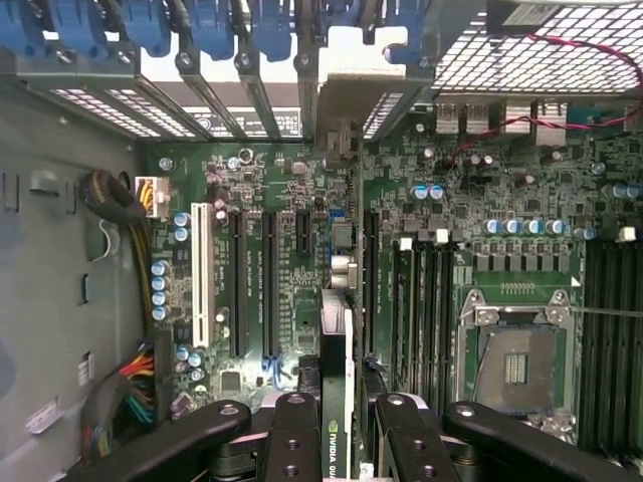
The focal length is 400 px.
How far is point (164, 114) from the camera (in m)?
0.18
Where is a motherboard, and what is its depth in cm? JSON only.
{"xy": [474, 235], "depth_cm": 24.8}
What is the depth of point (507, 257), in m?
0.25
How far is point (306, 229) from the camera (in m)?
0.24
